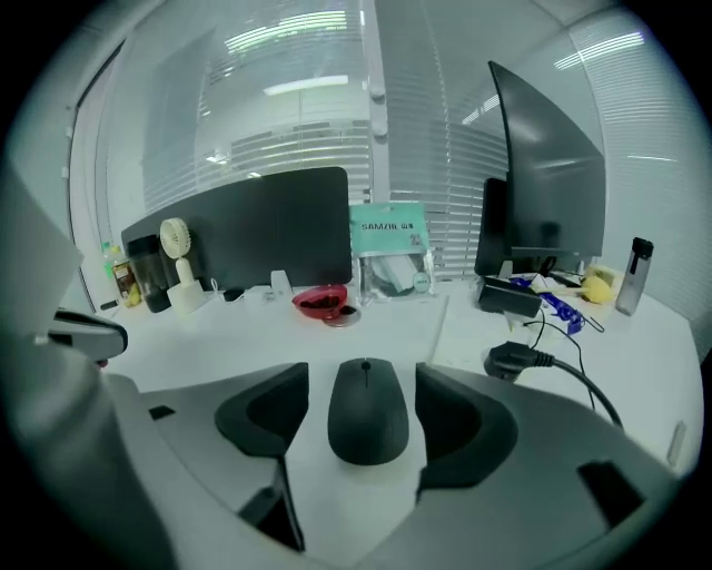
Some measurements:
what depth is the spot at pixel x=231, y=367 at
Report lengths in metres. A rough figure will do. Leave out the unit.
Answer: 0.17
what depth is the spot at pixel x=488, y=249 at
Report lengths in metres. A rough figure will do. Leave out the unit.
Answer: 0.35
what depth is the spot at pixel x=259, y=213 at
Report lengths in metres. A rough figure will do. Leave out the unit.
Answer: 0.29
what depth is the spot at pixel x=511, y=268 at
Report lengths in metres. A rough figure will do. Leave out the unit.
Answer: 0.37
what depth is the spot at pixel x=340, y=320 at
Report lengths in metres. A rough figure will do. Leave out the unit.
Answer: 0.27
